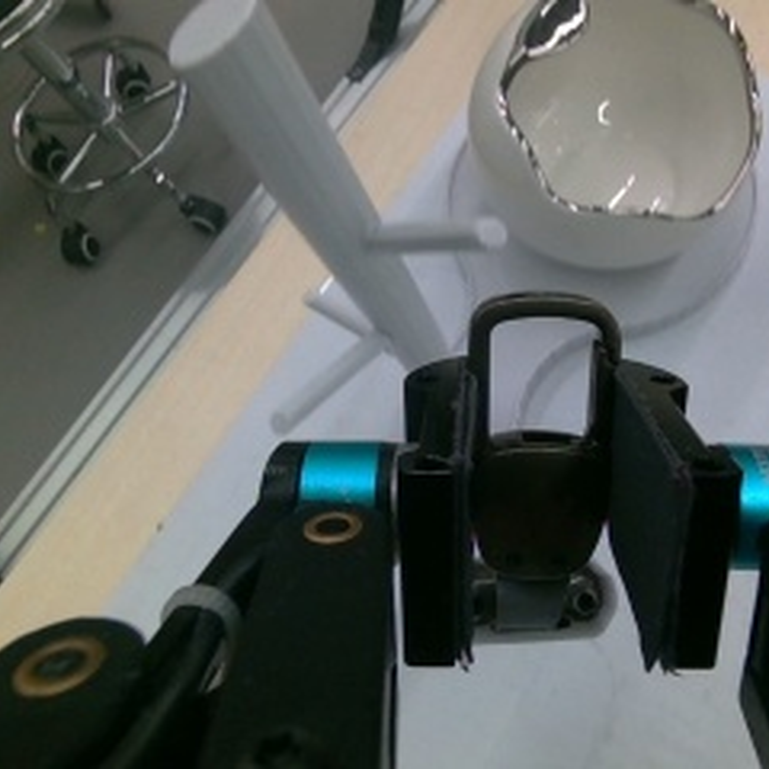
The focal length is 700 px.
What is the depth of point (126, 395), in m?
1.138
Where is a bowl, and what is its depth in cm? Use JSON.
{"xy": [613, 88], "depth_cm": 35.2}
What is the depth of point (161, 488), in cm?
38.1
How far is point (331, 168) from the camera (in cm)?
15.5
